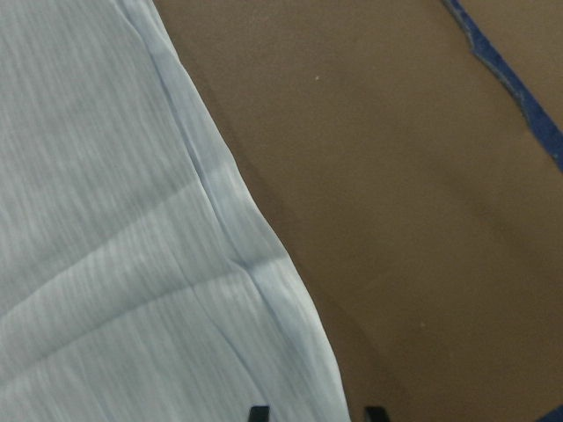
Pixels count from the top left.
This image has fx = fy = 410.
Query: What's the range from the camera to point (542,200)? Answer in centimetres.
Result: Approximately 17 centimeters
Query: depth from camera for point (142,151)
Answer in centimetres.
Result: Approximately 19 centimeters
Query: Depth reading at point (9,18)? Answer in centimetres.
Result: Approximately 21 centimeters
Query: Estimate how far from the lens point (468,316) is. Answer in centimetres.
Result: Approximately 16 centimeters
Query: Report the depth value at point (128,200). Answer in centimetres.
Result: Approximately 18 centimeters
